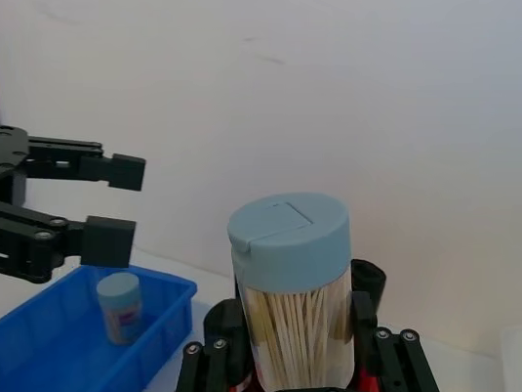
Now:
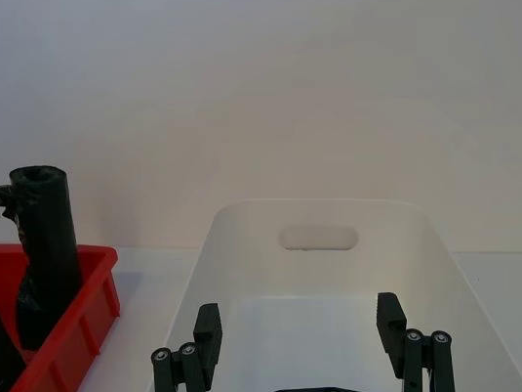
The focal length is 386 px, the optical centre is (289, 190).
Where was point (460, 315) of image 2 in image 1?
out of view
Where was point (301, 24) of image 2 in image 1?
out of view
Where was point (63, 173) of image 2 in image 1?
[383, 272]
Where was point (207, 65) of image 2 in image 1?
[501, 190]
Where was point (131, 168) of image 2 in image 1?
[395, 257]
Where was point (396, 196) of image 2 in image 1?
out of view
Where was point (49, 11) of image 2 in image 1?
[373, 128]
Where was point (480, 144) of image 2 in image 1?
out of view
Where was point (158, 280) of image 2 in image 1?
hidden
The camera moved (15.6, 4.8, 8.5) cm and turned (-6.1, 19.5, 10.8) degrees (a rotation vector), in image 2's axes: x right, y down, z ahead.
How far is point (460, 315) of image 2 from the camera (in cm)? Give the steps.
In image 1: out of view, so can't triangulate
Depth ≈ 26.6 cm
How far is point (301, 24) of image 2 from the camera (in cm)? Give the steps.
In image 1: out of view, so can't triangulate
Depth ≈ 36.2 cm
